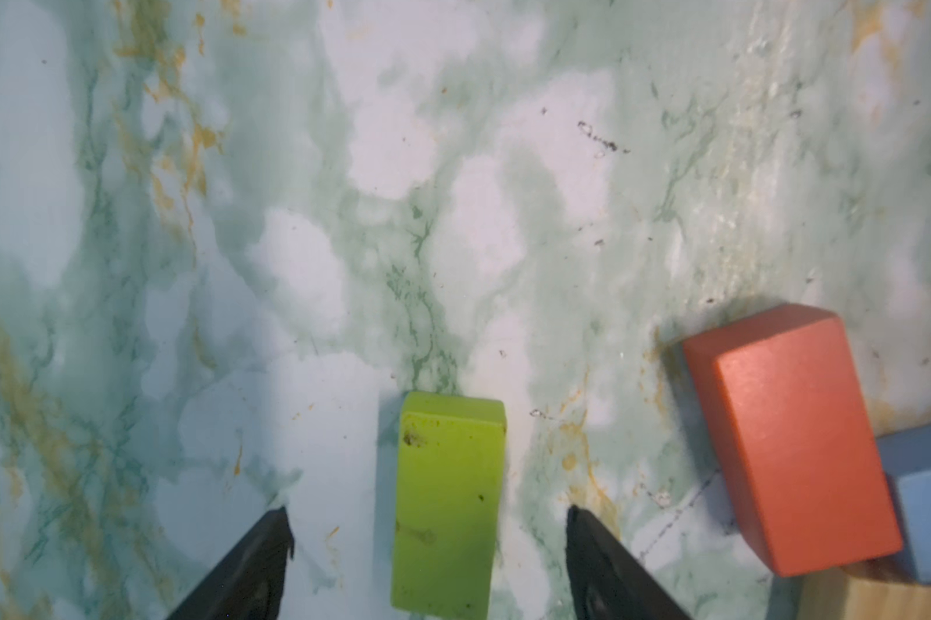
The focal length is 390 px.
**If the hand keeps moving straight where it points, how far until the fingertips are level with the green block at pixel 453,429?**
1.6 cm

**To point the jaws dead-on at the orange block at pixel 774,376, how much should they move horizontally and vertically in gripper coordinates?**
right 8.3 cm and up 3.4 cm

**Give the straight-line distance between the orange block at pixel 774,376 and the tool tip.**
9.0 cm

